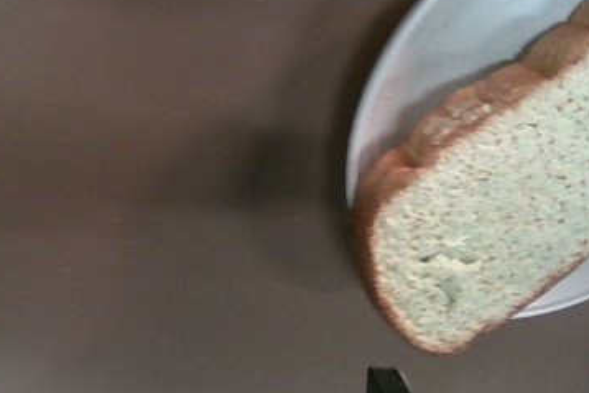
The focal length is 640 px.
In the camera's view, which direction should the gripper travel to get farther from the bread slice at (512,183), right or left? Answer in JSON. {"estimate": "left"}
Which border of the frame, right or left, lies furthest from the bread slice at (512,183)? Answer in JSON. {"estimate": "left"}
